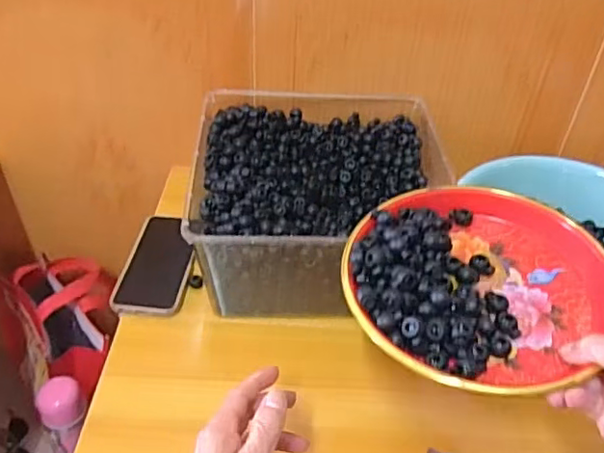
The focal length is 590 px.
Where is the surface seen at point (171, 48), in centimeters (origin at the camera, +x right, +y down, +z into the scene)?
(-16.3, -22.3, 74.8)

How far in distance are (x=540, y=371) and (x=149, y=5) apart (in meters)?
0.586

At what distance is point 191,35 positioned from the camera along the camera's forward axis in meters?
0.735

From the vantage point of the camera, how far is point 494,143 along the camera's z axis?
82.0cm

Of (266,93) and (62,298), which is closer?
(266,93)

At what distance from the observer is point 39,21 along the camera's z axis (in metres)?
0.735

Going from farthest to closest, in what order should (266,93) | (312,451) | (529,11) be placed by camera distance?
(266,93) → (529,11) → (312,451)

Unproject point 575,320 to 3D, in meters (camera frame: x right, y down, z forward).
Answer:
(0.218, 0.075, 0.467)

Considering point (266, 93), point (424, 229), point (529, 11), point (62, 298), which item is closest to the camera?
point (424, 229)

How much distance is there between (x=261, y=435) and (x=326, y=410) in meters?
0.184

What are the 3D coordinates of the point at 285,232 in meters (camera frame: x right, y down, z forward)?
(-0.017, 0.007, 0.632)

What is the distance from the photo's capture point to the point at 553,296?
0.488m

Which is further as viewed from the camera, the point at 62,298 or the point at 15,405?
the point at 15,405

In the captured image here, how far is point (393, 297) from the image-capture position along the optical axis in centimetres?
45.2

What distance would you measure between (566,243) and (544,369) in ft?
0.427

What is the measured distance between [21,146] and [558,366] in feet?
2.527

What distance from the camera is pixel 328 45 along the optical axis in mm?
738

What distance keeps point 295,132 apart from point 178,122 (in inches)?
6.87

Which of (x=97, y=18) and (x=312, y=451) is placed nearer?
(x=312, y=451)

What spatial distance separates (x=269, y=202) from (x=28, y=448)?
2.300ft

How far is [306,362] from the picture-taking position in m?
0.627

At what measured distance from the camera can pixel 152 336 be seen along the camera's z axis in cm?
65.0

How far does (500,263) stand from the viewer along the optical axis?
1.663ft
